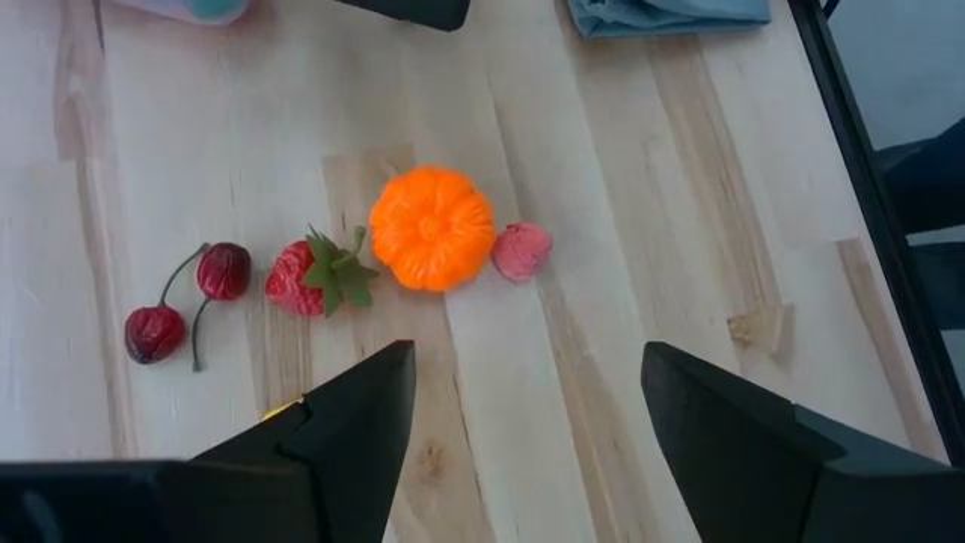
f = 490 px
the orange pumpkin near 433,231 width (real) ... 52 millimetres.
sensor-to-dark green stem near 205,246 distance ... 214 millimetres.
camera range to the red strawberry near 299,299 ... 194 millimetres.
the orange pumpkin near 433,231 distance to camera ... 193 millimetres.
